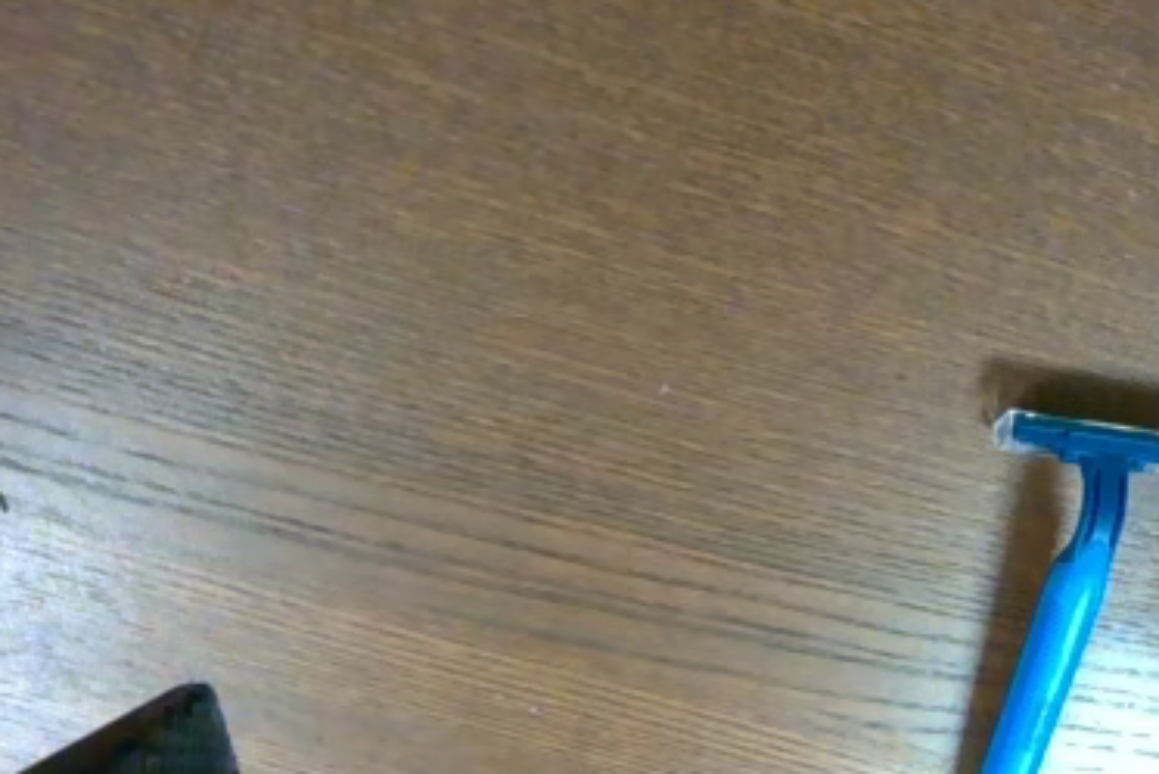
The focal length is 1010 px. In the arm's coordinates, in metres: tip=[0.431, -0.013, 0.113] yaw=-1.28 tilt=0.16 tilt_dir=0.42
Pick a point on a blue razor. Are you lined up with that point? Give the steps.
Blue razor: pixel (1117, 452)
Going straight down, the gripper lands at: (739, 367)
Error right in the picture: about 0.076 m
Error up in the picture: about -0.013 m
Picture right, in the arm's axes = (cos(yaw), sin(yaw)) = (cos(-1.28), sin(-1.28)) = (0.287, -0.958)
Picture up, in the arm's axes = (-sin(yaw), cos(yaw)) = (0.958, 0.287)
Move = error right * picture right + error up * picture up = 0.076 * (0.287, -0.958) + (-0.013) * (0.958, 0.287) = (0.009, -0.077) m
New position = tip + move = (0.431, -0.013) + (0.009, -0.077) = (0.440, -0.090) m
Distance to move = sqrt(0.009^2 + (-0.077)^2) = 0.078 m
Lined up (within 0.02 m)? 0.078 >= 0.02, so no
